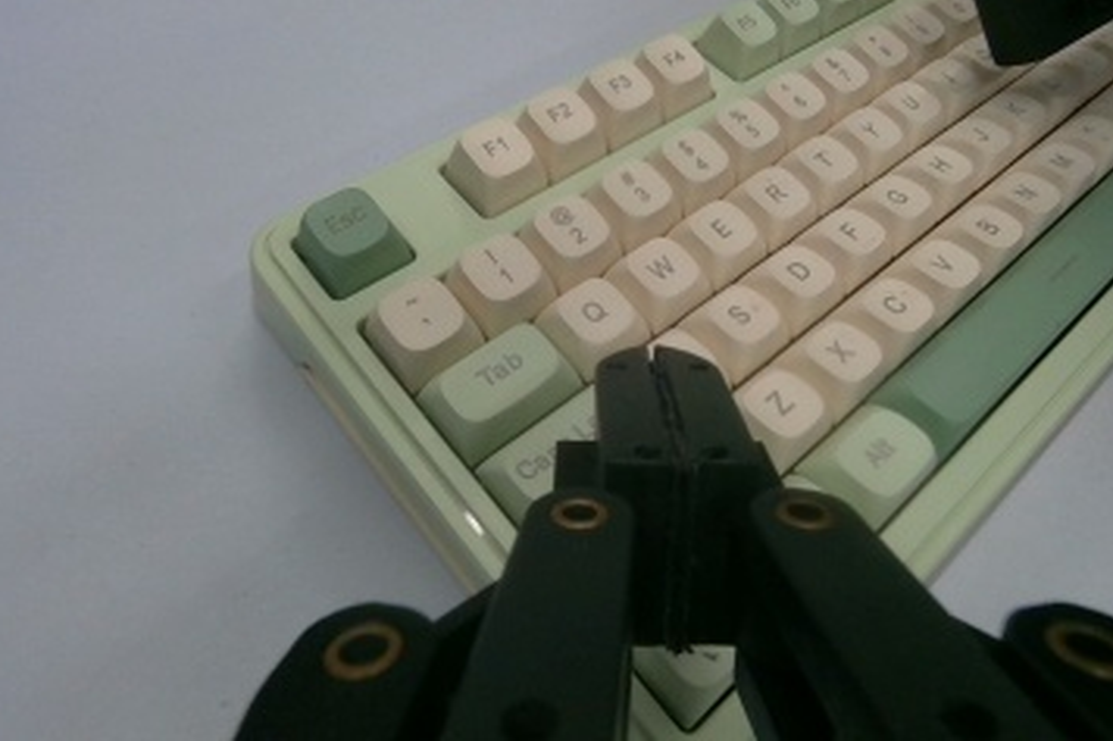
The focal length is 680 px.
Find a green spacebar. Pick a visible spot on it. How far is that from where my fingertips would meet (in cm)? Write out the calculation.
Where the fingertips would meet: at (636, 411), depth ≈ 11.4 cm
Green spacebar: at (945, 389), depth ≈ 13.4 cm
Forward = object depth - fingertip depth = 13.4 - 11.4 = 2.0 cm
Right of the fingertips ≈ 6.3 cm
Down from the fingertips ≈ -0.3 cm
Total distance = sqrt(forward^2 + right^2 + down^2) = sqrt(2.0^2 + 6.3^2 + (-0.3)^2) = 6.6 cm
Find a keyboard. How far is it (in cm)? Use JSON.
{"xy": [892, 220], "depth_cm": 15.9}
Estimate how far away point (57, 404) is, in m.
0.15
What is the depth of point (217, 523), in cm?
14.1
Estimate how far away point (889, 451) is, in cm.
12.6
